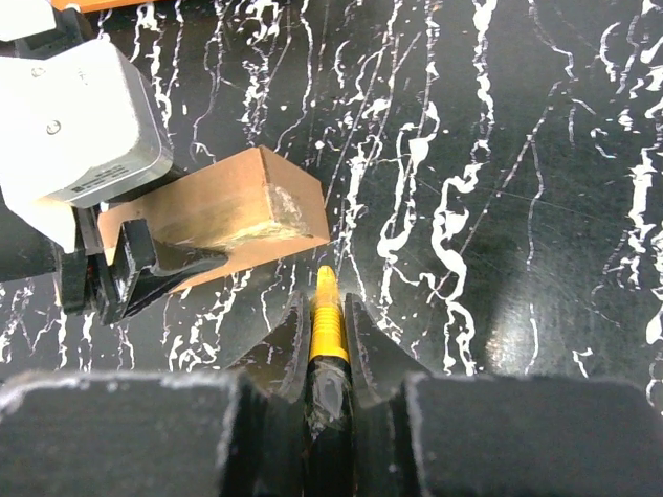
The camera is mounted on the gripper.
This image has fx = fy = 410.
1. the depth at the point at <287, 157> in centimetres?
34.2 cm
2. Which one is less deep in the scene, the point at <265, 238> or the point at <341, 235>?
the point at <265, 238>
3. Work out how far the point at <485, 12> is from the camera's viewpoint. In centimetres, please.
30.0 cm
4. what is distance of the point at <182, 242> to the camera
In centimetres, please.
25.6 cm
